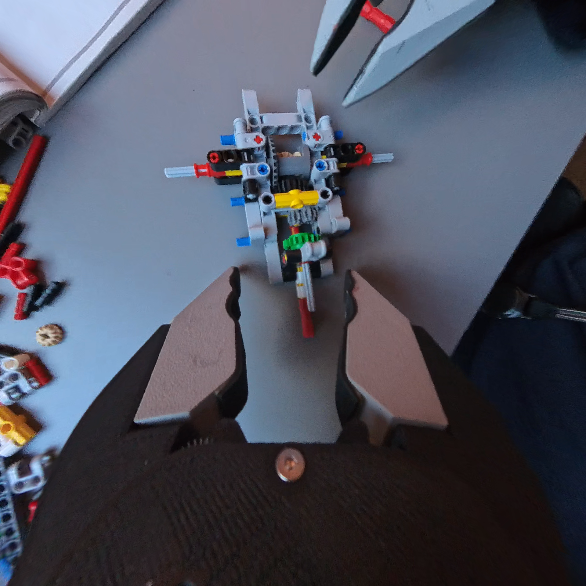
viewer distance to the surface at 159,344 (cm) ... 8.3
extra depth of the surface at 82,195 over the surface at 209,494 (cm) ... 10.0
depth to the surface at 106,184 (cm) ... 14.7
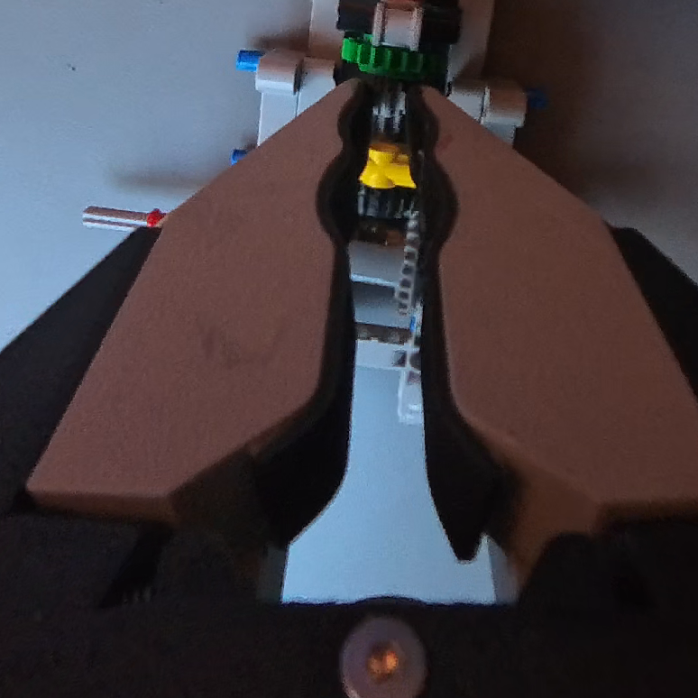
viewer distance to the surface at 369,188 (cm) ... 14.9
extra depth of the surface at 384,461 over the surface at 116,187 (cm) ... 3.8
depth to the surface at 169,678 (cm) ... 5.8
